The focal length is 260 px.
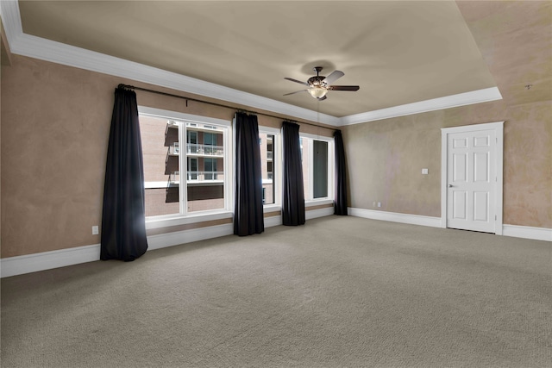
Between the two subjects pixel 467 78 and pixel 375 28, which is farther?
pixel 467 78

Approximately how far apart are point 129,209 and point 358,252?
351 cm

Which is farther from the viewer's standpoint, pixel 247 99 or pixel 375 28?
pixel 247 99

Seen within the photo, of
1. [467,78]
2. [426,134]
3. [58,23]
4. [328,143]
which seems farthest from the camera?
[328,143]

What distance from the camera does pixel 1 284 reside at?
2.94 metres

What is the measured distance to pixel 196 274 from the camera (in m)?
3.24

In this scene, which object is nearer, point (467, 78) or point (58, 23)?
point (58, 23)

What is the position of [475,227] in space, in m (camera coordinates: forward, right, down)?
(5.57, 4.21, 0.91)

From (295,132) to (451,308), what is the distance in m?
4.89

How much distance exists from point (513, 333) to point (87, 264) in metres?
4.69

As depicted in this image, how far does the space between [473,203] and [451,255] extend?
7.53 ft

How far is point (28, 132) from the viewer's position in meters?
3.29

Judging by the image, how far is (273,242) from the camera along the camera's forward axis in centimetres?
473

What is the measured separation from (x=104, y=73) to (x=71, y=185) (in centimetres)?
167

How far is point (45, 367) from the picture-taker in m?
1.70

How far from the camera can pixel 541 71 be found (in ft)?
12.1

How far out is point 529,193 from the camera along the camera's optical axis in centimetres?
497

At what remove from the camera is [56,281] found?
10.0 ft

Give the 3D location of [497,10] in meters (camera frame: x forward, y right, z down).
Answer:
(2.39, 2.00, -1.57)

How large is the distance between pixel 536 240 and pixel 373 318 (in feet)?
15.5

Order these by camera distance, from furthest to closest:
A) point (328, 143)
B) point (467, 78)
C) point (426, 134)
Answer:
1. point (328, 143)
2. point (426, 134)
3. point (467, 78)

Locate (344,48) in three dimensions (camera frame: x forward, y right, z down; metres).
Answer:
(3.49, 0.90, -1.79)

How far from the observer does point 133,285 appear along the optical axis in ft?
9.61
